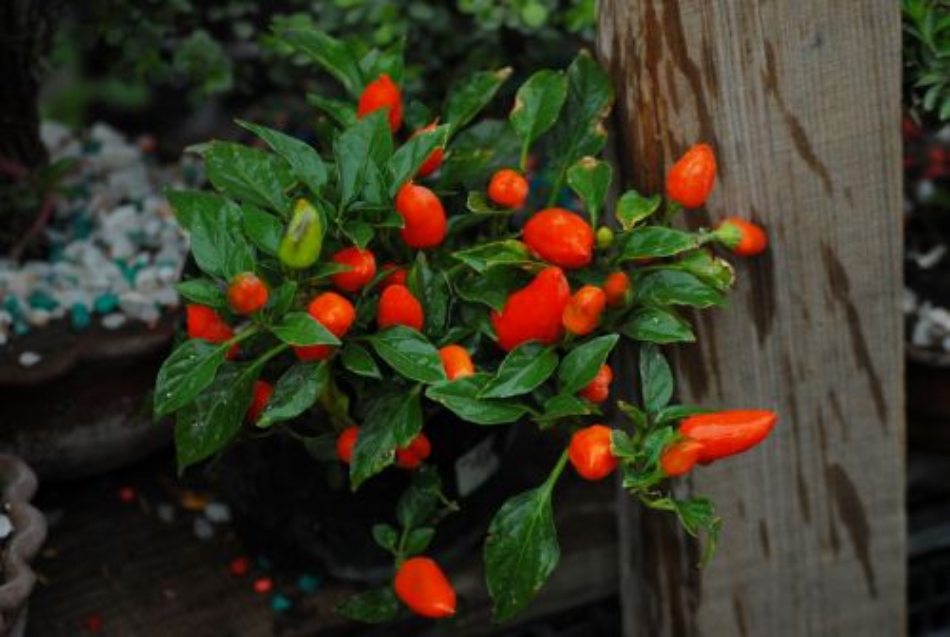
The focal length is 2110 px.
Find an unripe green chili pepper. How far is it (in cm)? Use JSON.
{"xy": [303, 236], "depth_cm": 82.9}
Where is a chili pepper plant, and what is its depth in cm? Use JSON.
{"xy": [451, 305], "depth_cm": 89.5}
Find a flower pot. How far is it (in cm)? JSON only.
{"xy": [346, 520], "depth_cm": 100.1}
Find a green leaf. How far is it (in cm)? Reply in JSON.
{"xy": [521, 550], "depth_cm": 86.1}
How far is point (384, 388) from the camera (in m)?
0.905
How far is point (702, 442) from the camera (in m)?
0.837
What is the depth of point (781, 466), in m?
0.997
